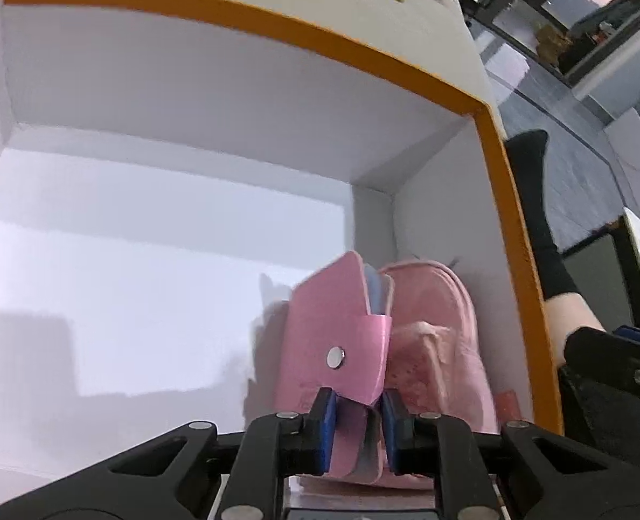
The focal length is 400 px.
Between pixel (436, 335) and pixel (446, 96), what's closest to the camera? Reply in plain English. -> Pixel (436, 335) is closer to the camera.
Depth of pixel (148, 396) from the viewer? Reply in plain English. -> Close to 7.4 inches.
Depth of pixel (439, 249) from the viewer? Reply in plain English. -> 9.9 inches, roughly.
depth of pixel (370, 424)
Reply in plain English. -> 5.4 inches or so.
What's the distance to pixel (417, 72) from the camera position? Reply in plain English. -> The depth is 8.2 inches.
